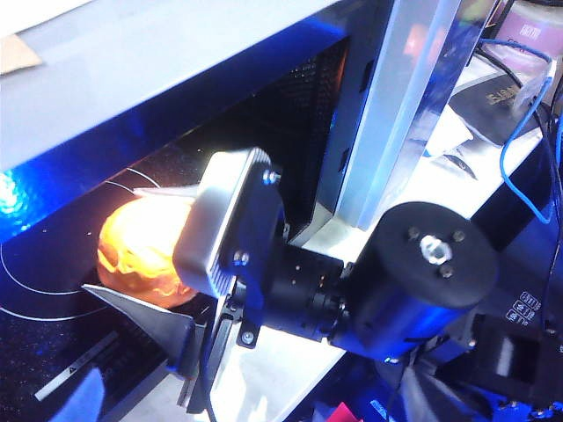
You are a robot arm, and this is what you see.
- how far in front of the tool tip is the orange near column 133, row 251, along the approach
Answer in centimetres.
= 13.5
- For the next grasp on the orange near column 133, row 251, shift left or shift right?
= left
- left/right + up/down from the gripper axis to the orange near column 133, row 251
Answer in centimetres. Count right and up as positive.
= -8.6, -5.9
